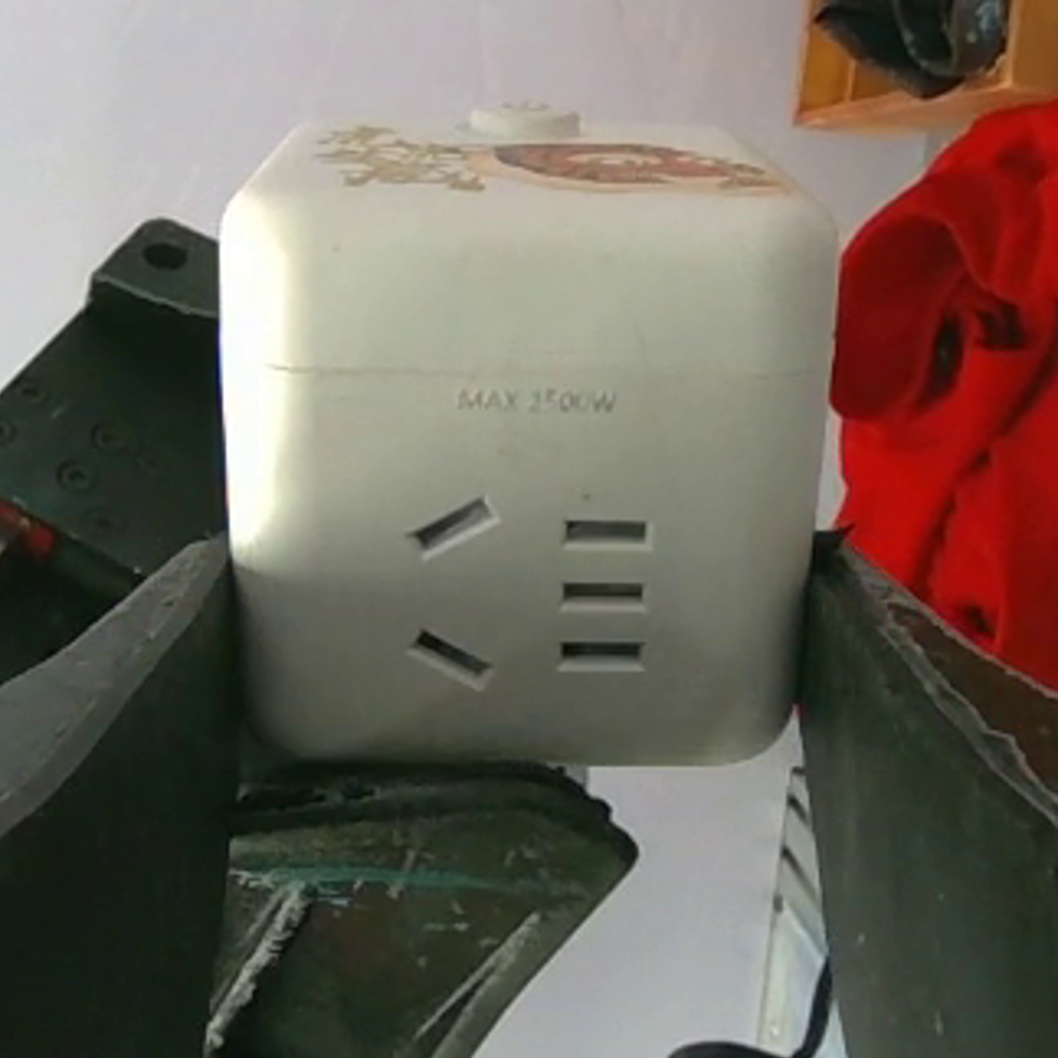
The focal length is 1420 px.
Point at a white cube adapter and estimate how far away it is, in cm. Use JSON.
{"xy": [525, 286], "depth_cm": 12.7}
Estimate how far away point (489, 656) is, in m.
0.13
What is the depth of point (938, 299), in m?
0.49
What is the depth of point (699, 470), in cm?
13.0
